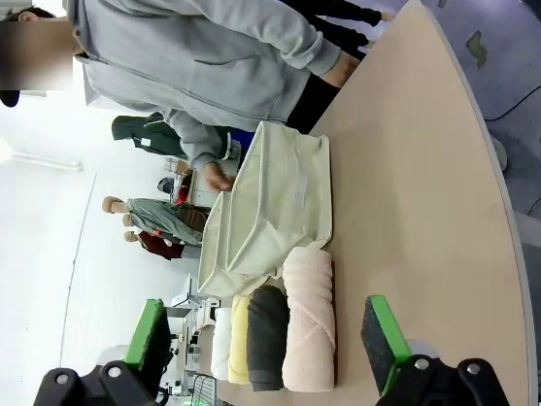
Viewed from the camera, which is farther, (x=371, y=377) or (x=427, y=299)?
(x=371, y=377)

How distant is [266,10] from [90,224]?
15.515 ft

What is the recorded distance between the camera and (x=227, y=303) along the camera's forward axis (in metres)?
1.210

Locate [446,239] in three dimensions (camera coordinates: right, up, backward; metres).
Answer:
(0.184, -0.037, -0.336)

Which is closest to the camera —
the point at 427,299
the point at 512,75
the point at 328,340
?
the point at 427,299

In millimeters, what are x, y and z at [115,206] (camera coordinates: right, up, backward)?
(-1195, -20, -2535)

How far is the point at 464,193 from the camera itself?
0.321 meters

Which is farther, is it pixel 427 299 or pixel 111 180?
pixel 111 180

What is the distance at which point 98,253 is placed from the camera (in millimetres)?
4423

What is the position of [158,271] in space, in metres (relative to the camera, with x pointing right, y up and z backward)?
(-1.568, -0.953, -4.713)

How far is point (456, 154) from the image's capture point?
34.0cm

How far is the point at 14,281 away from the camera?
3732 mm

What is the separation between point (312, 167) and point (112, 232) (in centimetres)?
463.3

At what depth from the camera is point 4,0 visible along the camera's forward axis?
2.035 meters

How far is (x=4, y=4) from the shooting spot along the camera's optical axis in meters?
2.071

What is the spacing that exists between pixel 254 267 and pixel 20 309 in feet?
14.968

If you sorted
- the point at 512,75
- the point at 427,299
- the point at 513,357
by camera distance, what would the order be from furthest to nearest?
1. the point at 512,75
2. the point at 427,299
3. the point at 513,357

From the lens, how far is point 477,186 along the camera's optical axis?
12.05 inches

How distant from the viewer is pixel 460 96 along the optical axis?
1.129 feet

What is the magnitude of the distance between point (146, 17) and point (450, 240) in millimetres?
641

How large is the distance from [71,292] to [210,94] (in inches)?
172.88

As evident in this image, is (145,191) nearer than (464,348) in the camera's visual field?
No

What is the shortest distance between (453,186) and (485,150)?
55mm
